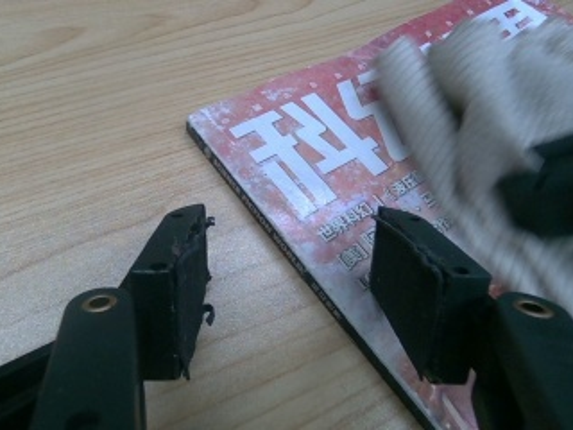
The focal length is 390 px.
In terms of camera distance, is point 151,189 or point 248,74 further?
point 248,74

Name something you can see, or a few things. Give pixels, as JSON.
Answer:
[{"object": "cloth", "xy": [491, 99]}]

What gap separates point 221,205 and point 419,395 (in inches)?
2.96

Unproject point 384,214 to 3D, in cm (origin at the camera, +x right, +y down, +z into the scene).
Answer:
(2.2, 0.0, 9.1)

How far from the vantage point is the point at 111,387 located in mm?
47

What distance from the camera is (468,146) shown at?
0.138 m

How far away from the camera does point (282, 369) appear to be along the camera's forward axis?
9.9 cm

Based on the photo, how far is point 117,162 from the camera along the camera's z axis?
12.1 cm

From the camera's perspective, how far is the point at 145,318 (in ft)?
0.221

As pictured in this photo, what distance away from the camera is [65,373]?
0.159ft

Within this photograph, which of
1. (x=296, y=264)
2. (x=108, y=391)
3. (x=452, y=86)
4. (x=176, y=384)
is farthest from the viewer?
(x=452, y=86)

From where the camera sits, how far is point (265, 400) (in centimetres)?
9.4

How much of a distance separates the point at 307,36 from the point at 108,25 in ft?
0.286

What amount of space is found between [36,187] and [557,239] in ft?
0.539

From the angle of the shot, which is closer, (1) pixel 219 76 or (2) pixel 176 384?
(2) pixel 176 384

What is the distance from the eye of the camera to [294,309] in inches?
4.27

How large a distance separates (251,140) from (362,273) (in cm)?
5.7

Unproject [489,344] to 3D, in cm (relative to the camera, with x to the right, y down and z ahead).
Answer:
(3.3, 2.1, 6.5)
